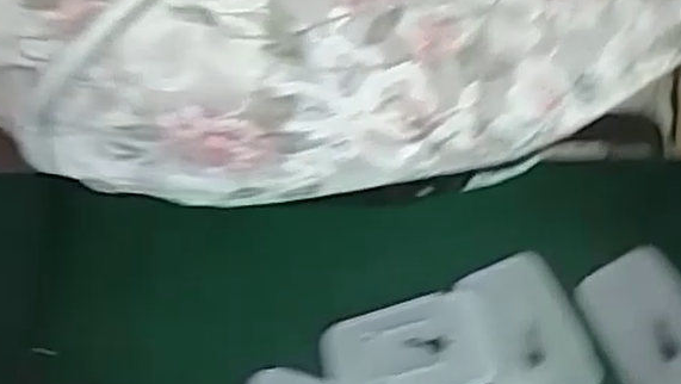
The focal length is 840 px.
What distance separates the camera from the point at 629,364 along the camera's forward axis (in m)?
0.351

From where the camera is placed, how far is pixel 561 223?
0.450m

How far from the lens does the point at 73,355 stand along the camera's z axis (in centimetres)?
41.7

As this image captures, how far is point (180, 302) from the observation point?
0.448m

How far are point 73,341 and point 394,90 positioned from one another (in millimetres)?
239

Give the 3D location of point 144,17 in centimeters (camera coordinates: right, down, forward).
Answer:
(-5.2, -4.7, 23.5)

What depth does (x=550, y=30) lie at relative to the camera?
0.239m

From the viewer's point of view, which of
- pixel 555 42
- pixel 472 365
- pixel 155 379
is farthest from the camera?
pixel 155 379

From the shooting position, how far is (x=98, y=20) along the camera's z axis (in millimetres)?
233

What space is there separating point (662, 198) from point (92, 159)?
0.928 feet

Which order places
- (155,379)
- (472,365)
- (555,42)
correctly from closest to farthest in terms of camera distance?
(555,42)
(472,365)
(155,379)

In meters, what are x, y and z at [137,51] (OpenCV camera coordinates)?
(-0.053, -0.038, 0.236)

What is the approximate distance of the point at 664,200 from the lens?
0.416m

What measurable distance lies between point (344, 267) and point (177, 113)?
242 millimetres

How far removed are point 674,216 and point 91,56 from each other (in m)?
0.301

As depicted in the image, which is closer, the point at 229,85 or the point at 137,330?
the point at 229,85

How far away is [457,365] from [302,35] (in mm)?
179

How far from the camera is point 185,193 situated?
29.0cm

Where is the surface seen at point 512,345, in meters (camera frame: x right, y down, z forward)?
(0.075, 0.067, 0.360)

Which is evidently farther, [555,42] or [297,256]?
[297,256]

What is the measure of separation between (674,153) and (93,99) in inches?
11.45

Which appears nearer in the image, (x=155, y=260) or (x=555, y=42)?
(x=555, y=42)

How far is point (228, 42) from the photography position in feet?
0.796
